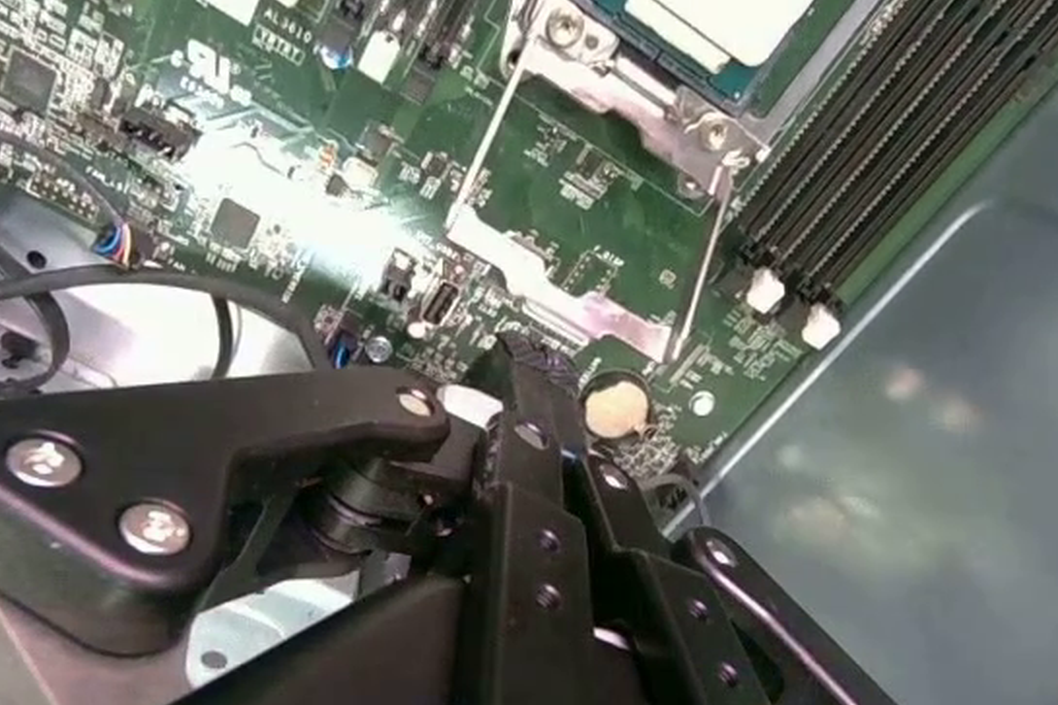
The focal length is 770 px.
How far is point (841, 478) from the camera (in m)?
0.201
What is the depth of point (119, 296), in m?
0.234
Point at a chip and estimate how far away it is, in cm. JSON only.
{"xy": [28, 82], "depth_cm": 19.0}
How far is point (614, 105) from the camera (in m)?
0.189
